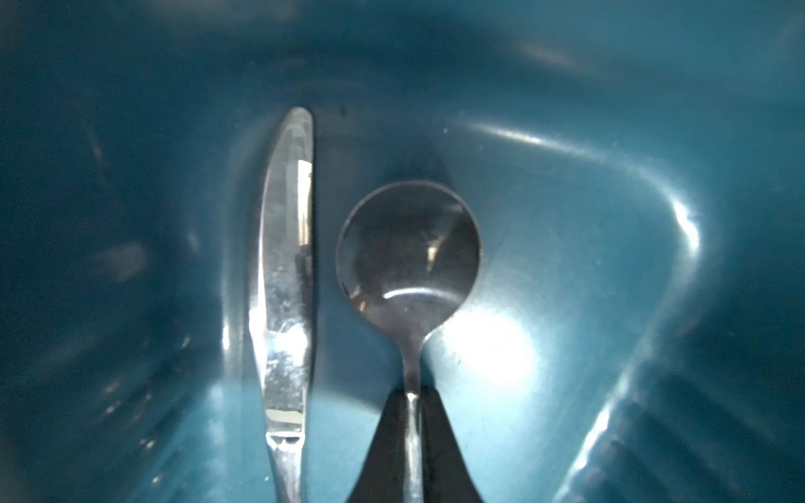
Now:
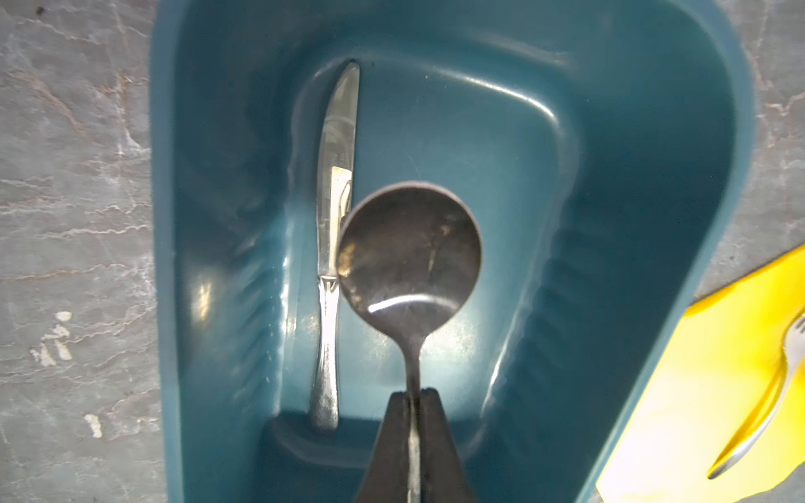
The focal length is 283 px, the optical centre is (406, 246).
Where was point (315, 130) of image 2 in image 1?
[241, 226]
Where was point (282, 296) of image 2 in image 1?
[213, 456]
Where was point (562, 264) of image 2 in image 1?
[661, 431]
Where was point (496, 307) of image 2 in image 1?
[541, 460]
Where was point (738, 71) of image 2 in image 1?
out of view
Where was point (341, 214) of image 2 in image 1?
[298, 350]
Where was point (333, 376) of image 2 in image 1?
out of view
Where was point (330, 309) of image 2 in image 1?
[290, 468]
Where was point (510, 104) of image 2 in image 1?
[598, 176]
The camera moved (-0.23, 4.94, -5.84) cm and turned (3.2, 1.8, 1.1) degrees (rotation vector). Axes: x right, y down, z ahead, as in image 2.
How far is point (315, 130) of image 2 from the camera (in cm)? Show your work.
In image 1: (241, 226)
Lens distortion: small
With the camera's turn undone = (241, 226) rotated by (-3.2, -1.8, -1.1) degrees = (229, 245)
Parallax in y = 245 - 130 = 115 px
Pixels from centre = 245 - 246 = -1 px
Depth = (focal length * move down - pixels from centre * move ahead) / parallax = (283 * 4.94 - (-1) * (-5.84)) / 115 = (1398.02 - 5.84) / 115 = 1392.18 / 115 = 12.1 cm
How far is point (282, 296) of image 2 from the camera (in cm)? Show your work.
In image 1: (213, 456)
Lens distortion: small, but non-square pixels can throw off triangulation
Depth: about 14.9 cm
